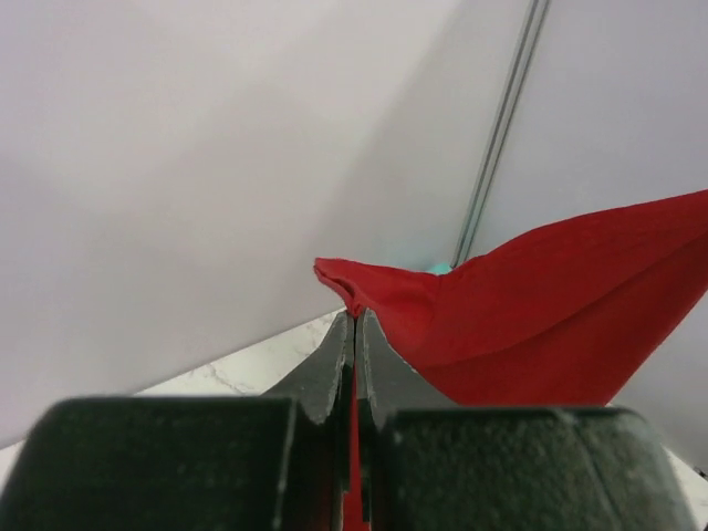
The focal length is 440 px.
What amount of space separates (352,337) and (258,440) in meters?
0.087

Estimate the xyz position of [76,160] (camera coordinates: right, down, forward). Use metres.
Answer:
(-0.333, -0.125, 0.504)

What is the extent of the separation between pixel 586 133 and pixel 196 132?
68.7 centimetres

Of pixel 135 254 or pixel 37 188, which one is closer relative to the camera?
pixel 37 188

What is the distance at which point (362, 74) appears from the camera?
66.6 centimetres

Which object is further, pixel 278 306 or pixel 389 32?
pixel 278 306

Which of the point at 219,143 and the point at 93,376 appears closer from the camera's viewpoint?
the point at 219,143

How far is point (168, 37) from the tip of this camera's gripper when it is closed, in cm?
49.1

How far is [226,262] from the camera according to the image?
717 millimetres

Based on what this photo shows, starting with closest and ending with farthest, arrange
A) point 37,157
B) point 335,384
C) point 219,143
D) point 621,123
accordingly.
point 335,384 → point 37,157 → point 219,143 → point 621,123

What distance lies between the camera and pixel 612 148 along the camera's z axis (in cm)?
77.9

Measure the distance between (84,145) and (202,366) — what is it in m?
0.457

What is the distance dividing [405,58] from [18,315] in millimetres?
673

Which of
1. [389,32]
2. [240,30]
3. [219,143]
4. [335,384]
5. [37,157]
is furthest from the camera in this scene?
[389,32]

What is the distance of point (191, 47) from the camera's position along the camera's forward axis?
0.509 metres

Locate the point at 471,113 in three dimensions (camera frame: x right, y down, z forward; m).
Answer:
(0.223, -0.309, 0.864)

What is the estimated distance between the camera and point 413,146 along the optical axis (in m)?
0.820

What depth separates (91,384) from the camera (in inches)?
27.38

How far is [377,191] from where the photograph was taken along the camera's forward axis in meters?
0.834

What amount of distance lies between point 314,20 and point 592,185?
59.0 centimetres

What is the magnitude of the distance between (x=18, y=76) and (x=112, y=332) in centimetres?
37.5

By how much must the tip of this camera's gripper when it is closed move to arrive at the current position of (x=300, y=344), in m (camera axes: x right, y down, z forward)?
(-0.120, 0.138, 0.734)

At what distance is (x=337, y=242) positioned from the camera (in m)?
0.850

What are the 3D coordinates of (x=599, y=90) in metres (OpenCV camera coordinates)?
(0.428, -0.318, 0.768)

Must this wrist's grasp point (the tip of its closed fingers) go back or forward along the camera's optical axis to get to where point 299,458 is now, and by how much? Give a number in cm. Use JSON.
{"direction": "back", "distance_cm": 10.8}

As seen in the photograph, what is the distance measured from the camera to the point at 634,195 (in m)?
0.769

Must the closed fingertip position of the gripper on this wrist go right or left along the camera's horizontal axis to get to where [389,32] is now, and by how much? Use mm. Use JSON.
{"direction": "right", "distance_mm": 47}
